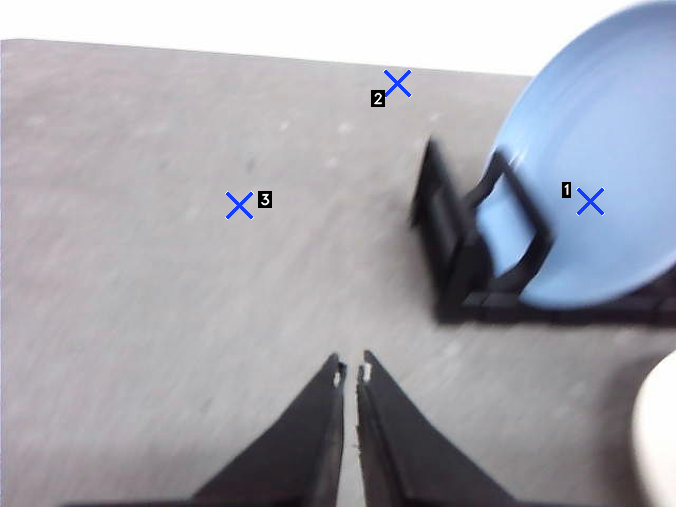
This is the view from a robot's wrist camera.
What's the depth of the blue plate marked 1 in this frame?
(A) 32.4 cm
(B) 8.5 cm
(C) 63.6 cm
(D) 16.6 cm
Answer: A
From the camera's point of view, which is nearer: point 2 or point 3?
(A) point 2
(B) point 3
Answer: B
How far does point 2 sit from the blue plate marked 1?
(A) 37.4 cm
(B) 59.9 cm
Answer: A
